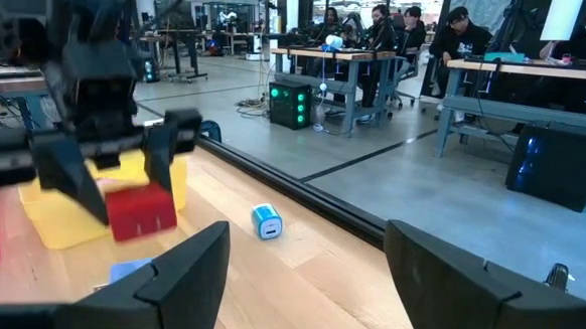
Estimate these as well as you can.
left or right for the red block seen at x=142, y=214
left
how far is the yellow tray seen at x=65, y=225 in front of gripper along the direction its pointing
roughly 23.3 centimeters
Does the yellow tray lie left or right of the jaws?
left
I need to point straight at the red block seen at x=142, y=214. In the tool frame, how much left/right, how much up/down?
11.4 centimeters to the left, then 5.5 centimeters down
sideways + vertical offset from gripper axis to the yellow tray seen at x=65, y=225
25.7 centimeters to the left, then 12.4 centimeters down
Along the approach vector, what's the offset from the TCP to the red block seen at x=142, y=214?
roughly 12.3 centimeters
